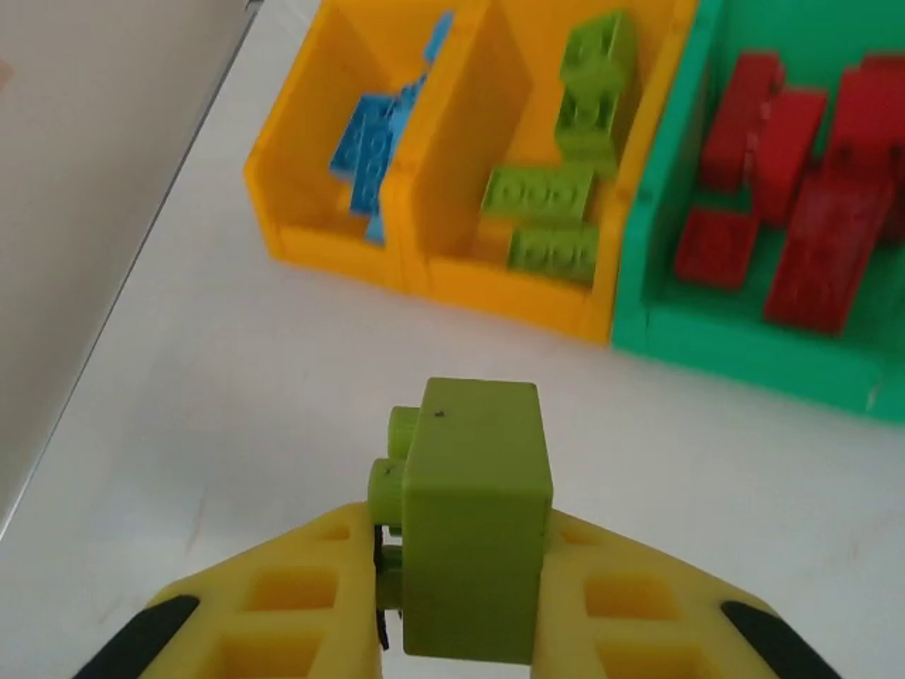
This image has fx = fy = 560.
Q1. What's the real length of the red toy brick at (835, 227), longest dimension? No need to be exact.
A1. 0.07 m

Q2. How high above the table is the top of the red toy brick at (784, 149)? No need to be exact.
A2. 0.06 m

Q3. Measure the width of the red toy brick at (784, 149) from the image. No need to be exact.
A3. 0.02 m

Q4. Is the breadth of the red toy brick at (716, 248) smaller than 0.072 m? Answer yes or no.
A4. Yes

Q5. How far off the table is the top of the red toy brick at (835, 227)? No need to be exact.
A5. 0.04 m

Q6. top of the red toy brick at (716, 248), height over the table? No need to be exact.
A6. 0.03 m

